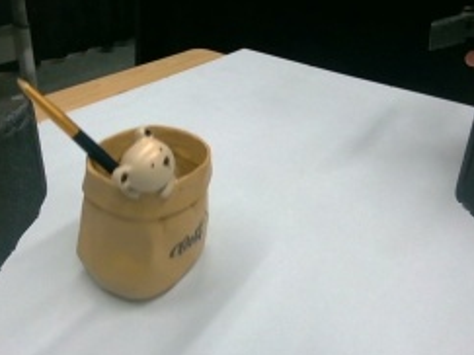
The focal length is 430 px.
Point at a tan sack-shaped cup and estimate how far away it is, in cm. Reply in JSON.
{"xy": [141, 242], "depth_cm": 23.0}
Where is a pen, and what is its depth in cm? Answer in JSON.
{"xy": [98, 155], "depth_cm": 24.0}
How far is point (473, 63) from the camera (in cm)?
39.9
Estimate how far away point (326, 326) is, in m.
0.243
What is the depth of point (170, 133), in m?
0.284
